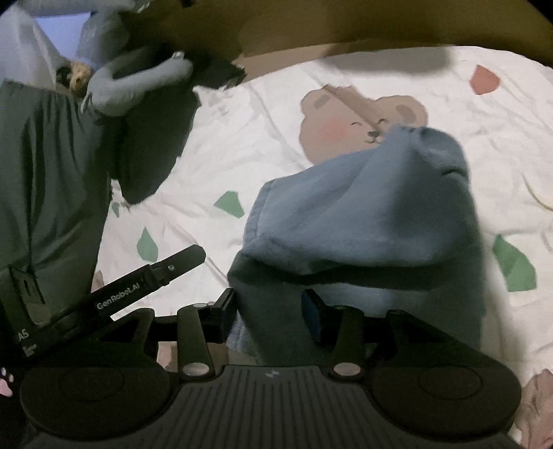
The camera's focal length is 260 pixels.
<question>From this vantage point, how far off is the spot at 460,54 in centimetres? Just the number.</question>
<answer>26.4</answer>
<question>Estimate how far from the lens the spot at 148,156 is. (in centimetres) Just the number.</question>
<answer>46.1</answer>
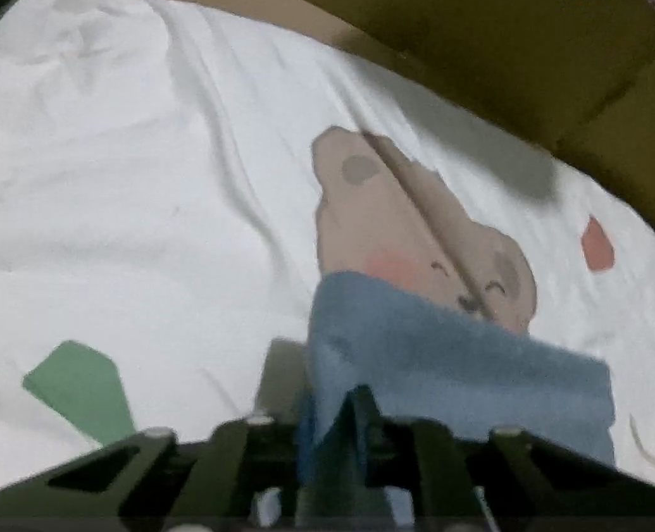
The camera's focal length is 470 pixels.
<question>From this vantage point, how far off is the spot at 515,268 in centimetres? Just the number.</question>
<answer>33.5</answer>
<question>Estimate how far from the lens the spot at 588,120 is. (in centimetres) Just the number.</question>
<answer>42.9</answer>
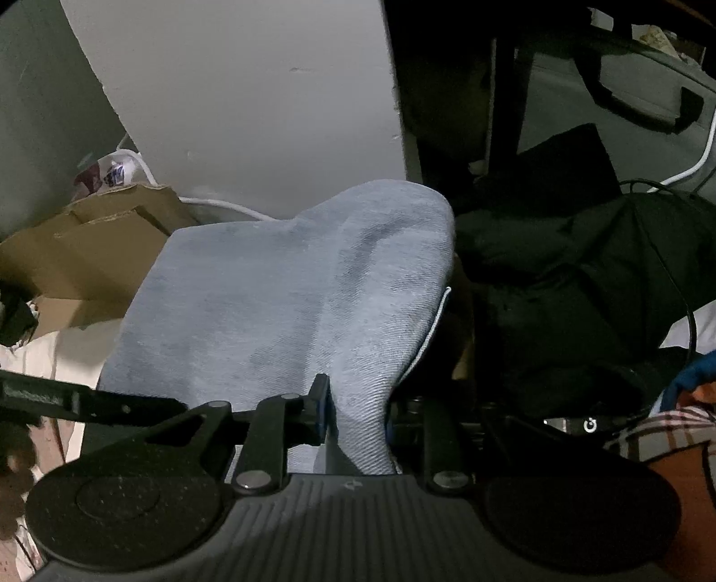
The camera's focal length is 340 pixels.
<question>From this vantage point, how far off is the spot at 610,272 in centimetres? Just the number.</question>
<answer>21.2</answer>
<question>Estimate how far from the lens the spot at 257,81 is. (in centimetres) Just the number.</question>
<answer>17.7</answer>
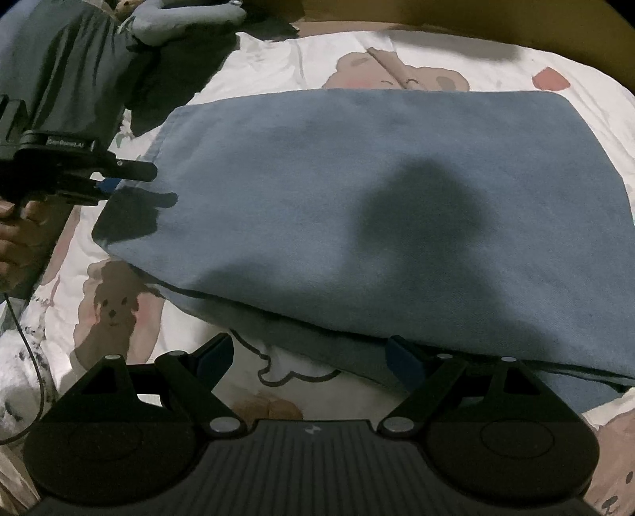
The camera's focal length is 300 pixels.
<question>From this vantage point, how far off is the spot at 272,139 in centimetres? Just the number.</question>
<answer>25.3</answer>
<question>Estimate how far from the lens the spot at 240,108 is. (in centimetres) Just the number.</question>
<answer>27.5</answer>
